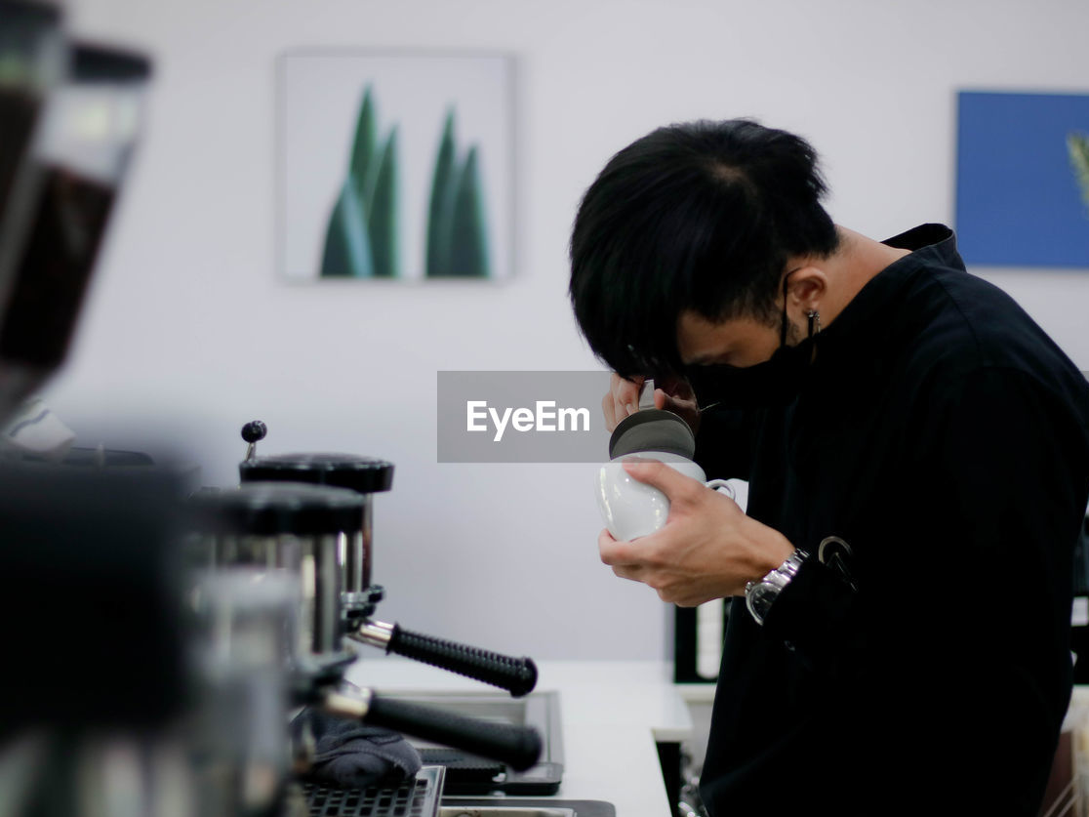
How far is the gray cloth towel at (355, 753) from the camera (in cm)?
116.3
